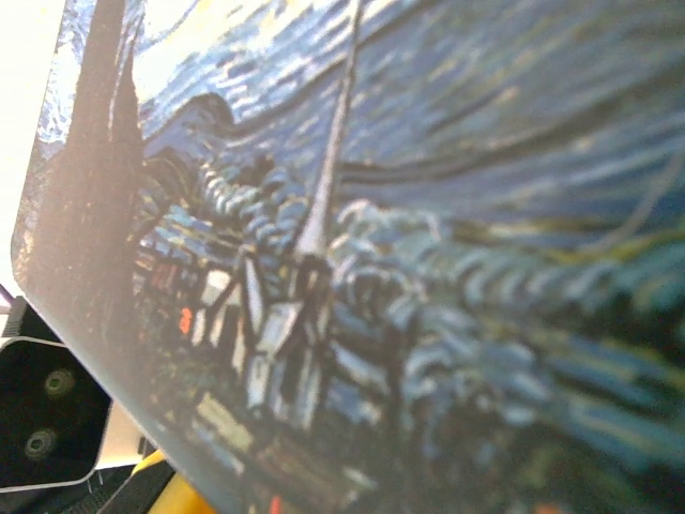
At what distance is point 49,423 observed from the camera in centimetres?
12.8

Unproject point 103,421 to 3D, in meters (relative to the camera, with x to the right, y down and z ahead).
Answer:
(-0.085, 0.059, 0.145)

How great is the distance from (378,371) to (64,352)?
128 millimetres

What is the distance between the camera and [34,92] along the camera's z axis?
529 millimetres

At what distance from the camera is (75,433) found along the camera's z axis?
0.444 feet

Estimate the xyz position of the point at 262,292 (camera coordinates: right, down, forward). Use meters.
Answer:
(-0.012, 0.006, 0.062)

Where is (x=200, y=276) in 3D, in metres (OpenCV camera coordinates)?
(-0.024, 0.004, 0.070)

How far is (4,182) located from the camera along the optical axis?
1.735 feet

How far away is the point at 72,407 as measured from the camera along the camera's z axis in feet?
0.44

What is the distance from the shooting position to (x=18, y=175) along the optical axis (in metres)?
0.54

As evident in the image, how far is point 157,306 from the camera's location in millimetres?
75

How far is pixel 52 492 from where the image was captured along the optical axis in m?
0.17

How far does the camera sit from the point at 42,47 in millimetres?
524
